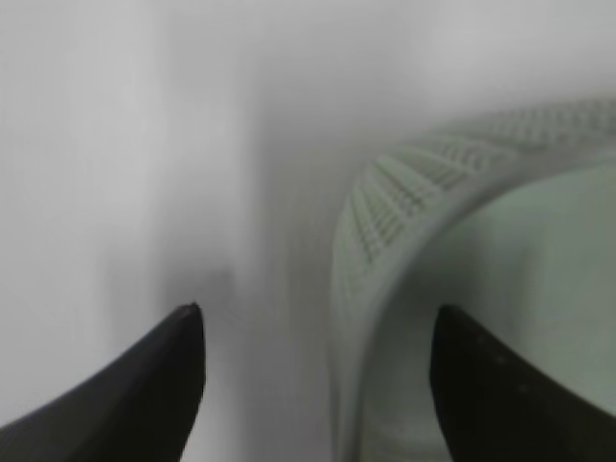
**Question:** From where this photo was taken, how far away is the spot at pixel (449,20)? Tell me briefly.
**Answer:** Close to 0.143m.

**Question:** farther from camera: the spot at pixel (178,435) than the spot at pixel (386,167)?
**Answer:** No.

**Question:** distance from camera to the spot at pixel (149,259)? Tell me briefly.
**Answer:** About 0.160m from the camera.

**Question:** Measure how far the spot at pixel (449,20) and the spot at pixel (178,435) are from each other. Tell me briefly.
**Answer:** The distance is about 0.133m.

**Question:** From this vantage point, how far off is the spot at pixel (46,275)? Tell me briefly.
**Answer:** It's 0.161m away.

**Question:** What is the depth value of the spot at pixel (397,374)? Tell me briefly.
**Answer:** About 0.161m from the camera.

